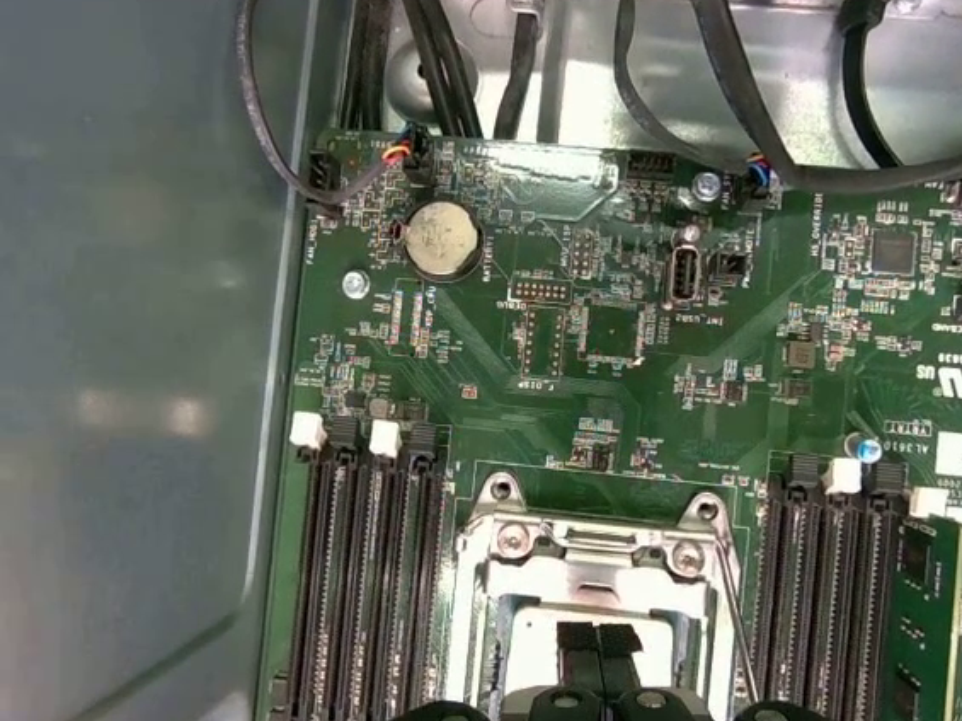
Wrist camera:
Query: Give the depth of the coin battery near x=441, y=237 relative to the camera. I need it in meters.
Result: About 0.181 meters from the camera.
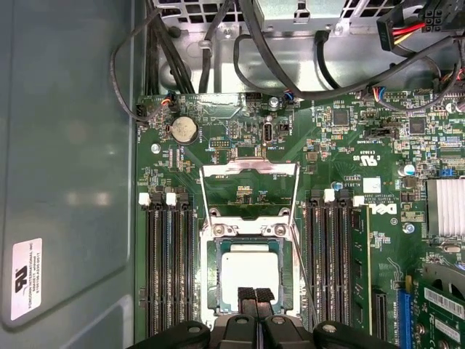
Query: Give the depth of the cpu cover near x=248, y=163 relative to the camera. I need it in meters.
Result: About 0.223 meters from the camera.
